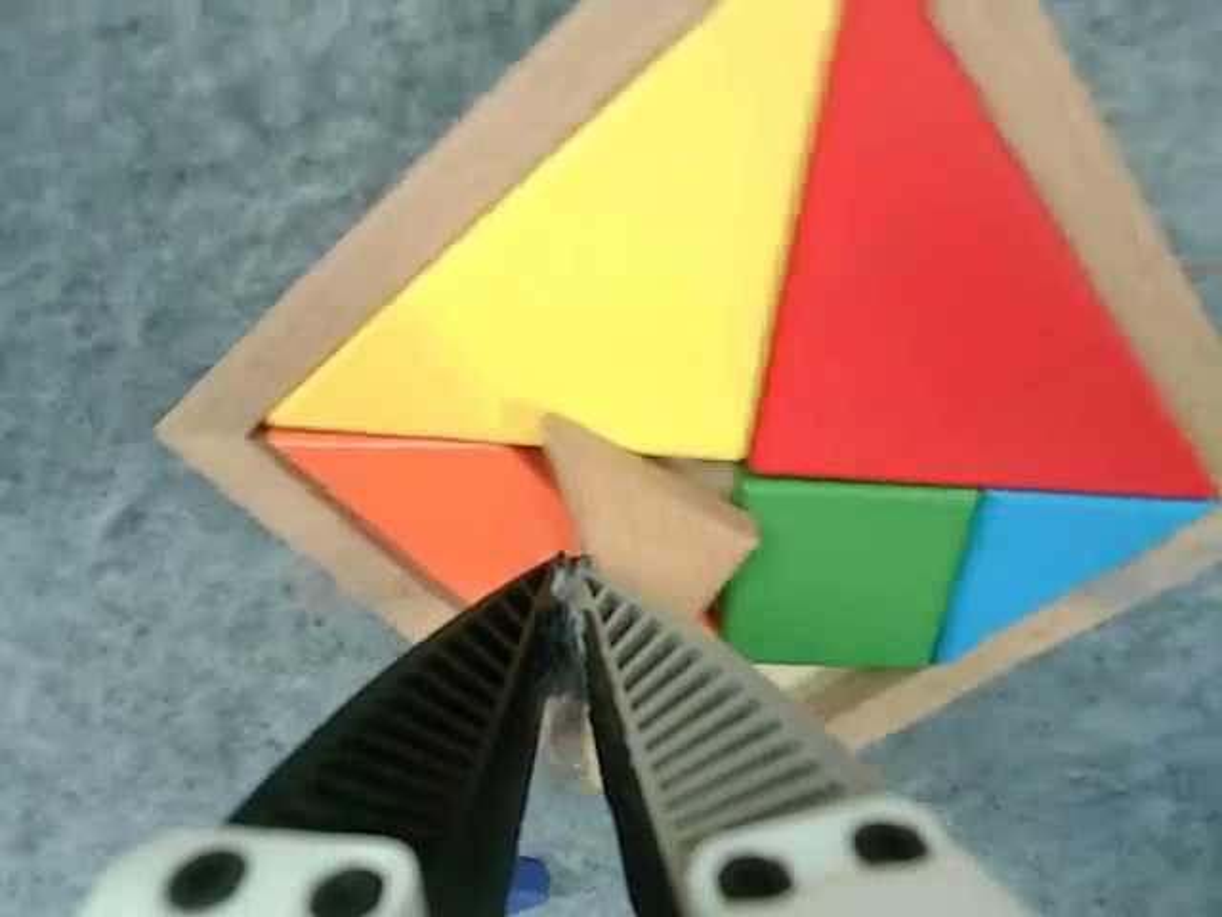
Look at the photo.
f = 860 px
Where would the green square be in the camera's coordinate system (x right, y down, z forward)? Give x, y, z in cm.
[3.6, 1.6, 13.3]
